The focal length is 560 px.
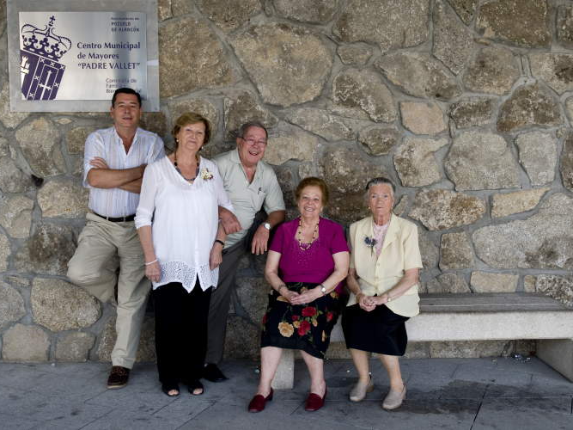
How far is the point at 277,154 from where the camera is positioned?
11.0 feet

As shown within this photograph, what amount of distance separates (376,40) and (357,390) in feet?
6.46

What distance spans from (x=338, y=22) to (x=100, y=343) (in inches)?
93.9

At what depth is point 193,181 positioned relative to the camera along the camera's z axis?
282 centimetres

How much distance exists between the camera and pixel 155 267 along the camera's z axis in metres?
2.78

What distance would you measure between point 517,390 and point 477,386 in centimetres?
20

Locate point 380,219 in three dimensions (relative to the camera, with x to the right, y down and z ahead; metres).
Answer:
(0.48, 0.02, 2.89)

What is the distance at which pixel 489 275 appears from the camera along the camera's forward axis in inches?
135

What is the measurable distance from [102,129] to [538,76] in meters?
2.54

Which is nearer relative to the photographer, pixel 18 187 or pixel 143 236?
pixel 143 236

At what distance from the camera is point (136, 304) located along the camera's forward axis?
3124mm

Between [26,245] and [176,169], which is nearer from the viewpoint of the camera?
[176,169]

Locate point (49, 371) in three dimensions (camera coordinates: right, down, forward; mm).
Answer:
(-1362, 900, 3201)

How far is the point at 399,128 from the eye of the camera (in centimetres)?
336

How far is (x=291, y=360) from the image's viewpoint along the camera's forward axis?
2.93m

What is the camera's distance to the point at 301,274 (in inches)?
114

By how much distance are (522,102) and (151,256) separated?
230cm

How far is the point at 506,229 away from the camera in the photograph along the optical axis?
3.38m

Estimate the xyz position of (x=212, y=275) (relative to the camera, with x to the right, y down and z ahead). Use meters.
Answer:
(-0.39, 0.32, 2.93)

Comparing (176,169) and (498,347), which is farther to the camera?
(498,347)

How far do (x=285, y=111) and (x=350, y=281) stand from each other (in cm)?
111
